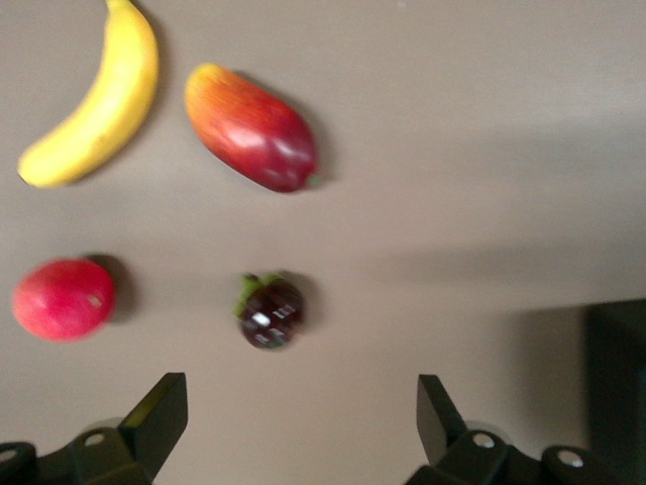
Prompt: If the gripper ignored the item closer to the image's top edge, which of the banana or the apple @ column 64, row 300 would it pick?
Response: the apple

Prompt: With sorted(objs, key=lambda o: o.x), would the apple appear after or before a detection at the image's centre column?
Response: before

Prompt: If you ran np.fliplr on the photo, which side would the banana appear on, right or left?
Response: right

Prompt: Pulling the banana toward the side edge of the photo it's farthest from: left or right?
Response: right

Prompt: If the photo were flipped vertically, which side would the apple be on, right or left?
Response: left

